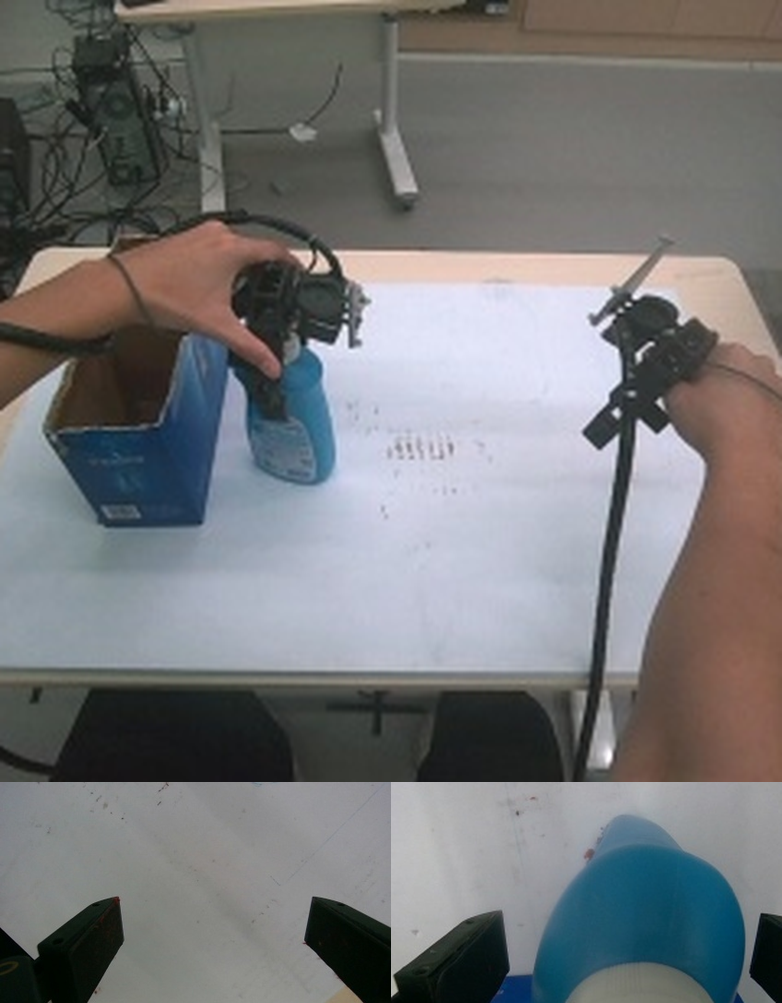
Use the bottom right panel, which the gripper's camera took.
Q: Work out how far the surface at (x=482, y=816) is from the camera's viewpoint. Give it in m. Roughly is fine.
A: The camera sees the surface at (x=482, y=816) at a depth of 0.23 metres.
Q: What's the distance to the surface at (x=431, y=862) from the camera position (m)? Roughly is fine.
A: The z-distance from the camera to the surface at (x=431, y=862) is 0.24 metres.
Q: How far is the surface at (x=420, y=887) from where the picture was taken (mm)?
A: The surface at (x=420, y=887) appears at a camera distance of 249 millimetres.
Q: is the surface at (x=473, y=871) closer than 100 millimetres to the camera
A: No.
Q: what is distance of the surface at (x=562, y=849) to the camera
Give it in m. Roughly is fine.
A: From the lens, the surface at (x=562, y=849) is about 0.23 metres away.
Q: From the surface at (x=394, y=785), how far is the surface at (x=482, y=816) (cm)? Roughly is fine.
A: The straight-line distance between the surface at (x=394, y=785) and the surface at (x=482, y=816) is 7 centimetres.
